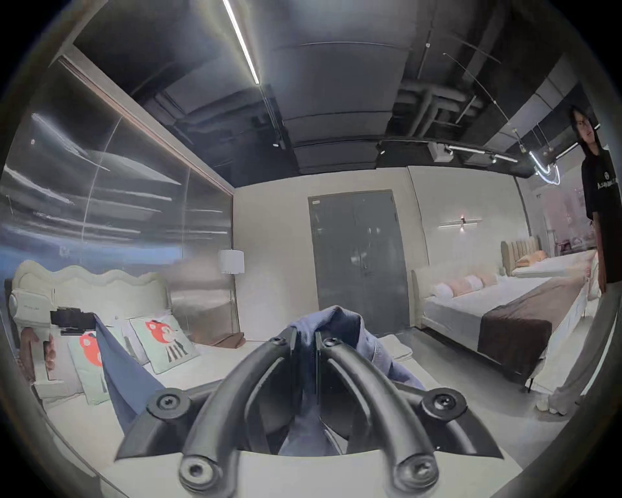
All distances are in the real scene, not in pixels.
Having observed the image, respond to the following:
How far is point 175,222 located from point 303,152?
6.396ft

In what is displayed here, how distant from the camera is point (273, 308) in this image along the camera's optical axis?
2.794 metres

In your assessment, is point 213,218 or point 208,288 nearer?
point 208,288

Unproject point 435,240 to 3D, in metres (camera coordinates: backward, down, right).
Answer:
(-2.659, -0.162, 2.105)

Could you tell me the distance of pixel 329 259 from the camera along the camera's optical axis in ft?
9.292

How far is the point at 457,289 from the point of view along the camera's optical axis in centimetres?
198.6

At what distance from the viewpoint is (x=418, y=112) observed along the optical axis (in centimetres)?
216.7

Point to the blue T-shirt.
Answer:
(331, 324)

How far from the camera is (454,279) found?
7.299 feet

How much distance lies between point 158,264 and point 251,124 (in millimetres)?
2689

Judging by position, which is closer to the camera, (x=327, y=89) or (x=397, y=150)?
(x=327, y=89)

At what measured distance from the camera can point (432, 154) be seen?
2.828 meters

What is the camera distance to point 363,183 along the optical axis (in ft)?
9.632

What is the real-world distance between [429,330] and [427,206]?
204.8cm

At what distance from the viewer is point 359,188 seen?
2933 mm

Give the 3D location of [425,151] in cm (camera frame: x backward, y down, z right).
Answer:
(-291.3, -198.0, 231.2)

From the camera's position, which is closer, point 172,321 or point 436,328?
point 172,321

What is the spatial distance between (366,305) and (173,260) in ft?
8.747
